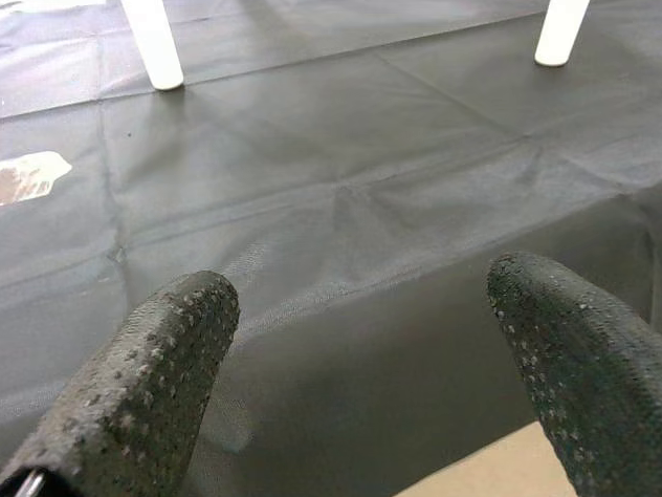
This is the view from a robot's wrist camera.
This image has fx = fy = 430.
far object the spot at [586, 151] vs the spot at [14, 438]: the spot at [586, 151]
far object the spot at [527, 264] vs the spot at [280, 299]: the spot at [280, 299]
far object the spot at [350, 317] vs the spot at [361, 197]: the spot at [361, 197]
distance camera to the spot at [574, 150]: 26.8cm
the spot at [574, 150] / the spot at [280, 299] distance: 21.2cm
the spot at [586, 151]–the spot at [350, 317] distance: 19.7cm
